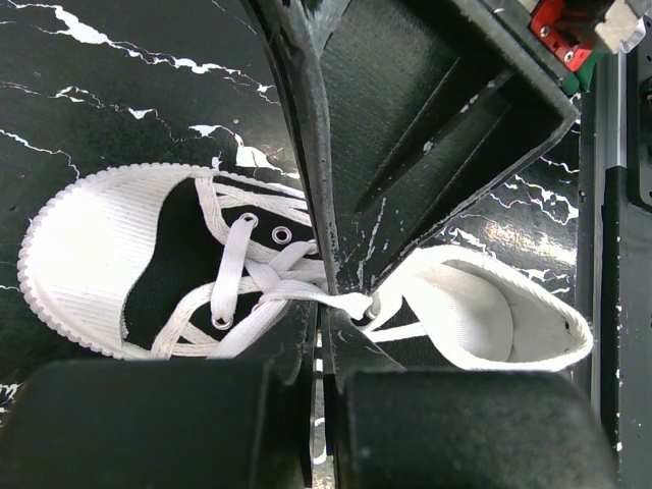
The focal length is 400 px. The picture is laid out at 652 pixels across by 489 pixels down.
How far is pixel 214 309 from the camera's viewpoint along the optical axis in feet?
0.503

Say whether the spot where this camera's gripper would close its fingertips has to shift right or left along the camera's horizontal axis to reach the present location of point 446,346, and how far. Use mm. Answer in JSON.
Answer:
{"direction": "right", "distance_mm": 48}

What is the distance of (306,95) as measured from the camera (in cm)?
8.1

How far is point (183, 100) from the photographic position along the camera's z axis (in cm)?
22.1

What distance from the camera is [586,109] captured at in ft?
1.131

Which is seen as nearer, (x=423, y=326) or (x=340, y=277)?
(x=340, y=277)

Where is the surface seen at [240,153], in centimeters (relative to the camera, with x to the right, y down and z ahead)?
(-4.9, -5.4, 22.6)

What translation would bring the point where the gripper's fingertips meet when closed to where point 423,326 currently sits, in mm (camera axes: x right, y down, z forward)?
(38, 10, 2)

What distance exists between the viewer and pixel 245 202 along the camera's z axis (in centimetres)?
17.7

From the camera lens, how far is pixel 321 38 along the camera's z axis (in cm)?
7.8

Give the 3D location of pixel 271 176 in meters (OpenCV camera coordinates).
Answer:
(-0.032, -0.041, 0.230)

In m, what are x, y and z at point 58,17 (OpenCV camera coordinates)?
(-0.141, -0.121, 0.207)

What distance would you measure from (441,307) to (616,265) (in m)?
0.203

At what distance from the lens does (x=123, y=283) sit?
15.8 cm

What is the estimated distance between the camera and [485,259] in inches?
6.97

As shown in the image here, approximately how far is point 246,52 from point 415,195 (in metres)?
0.183

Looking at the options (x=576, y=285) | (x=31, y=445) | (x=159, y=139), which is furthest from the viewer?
(x=576, y=285)

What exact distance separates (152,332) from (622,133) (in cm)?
40.5

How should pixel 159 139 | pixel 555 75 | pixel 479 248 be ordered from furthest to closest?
pixel 479 248 → pixel 159 139 → pixel 555 75

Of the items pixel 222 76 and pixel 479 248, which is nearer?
pixel 222 76

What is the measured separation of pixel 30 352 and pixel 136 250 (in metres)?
0.071

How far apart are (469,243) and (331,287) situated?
175mm

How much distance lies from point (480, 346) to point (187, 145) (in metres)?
0.192

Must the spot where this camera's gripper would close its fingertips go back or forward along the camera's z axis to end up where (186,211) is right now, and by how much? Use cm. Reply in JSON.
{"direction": "forward", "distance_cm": 2.3}

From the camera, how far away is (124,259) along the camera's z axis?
161 mm

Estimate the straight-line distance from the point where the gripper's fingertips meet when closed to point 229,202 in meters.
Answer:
0.062
